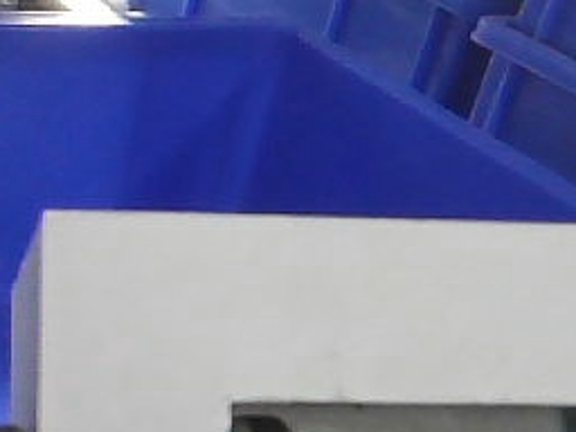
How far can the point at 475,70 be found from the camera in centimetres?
80.0

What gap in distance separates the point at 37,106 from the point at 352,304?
1.520ft

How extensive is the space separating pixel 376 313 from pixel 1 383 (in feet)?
1.516

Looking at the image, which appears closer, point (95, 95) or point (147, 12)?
point (95, 95)

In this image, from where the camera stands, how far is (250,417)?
4.69 inches

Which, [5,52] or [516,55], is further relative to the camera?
[516,55]

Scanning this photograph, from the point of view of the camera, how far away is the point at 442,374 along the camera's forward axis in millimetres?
124

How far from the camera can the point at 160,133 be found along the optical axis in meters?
0.626

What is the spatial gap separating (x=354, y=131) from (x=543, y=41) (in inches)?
7.47

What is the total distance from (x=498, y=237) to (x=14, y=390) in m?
0.059

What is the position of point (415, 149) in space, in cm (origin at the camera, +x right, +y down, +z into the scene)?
(6.4, -3.4, 58.6)

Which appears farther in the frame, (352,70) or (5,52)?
(352,70)

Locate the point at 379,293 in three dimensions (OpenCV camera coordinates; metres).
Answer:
(0.010, 0.008, 0.123)

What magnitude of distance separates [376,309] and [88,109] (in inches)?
18.88

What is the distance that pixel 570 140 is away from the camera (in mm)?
733

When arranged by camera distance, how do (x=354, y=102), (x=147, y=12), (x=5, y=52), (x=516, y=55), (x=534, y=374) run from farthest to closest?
(x=147, y=12) → (x=516, y=55) → (x=354, y=102) → (x=5, y=52) → (x=534, y=374)

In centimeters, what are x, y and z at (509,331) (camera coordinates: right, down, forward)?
(2.4, 1.3, 12.7)

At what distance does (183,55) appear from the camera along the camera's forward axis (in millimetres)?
609

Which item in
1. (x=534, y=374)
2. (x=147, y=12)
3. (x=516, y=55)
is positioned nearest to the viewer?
(x=534, y=374)

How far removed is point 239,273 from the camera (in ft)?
0.391

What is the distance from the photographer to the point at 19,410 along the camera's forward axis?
12.8cm

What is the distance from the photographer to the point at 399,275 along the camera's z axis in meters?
0.125
